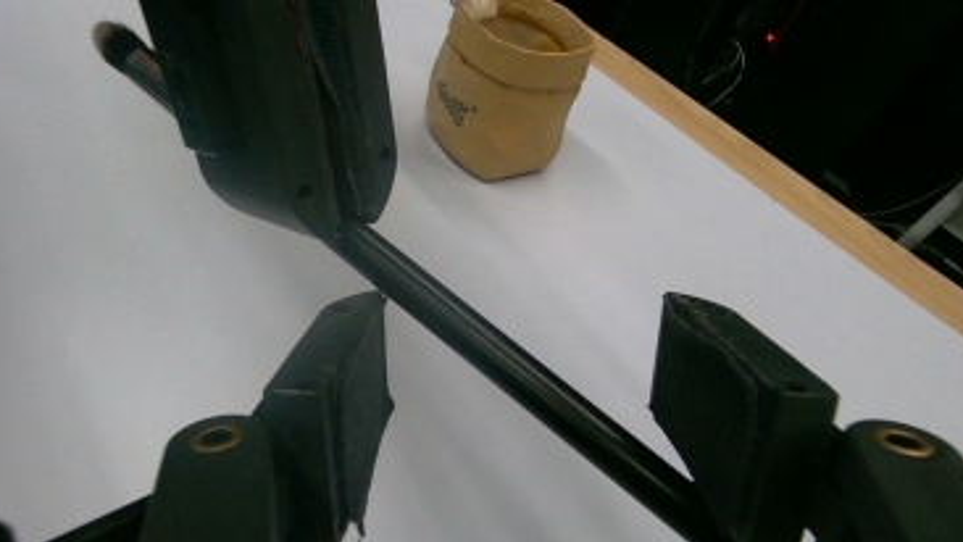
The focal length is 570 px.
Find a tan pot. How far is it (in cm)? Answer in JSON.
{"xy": [514, 59], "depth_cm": 26.8}
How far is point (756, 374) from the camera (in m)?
0.07
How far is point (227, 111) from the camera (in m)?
0.08
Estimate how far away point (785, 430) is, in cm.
7.1
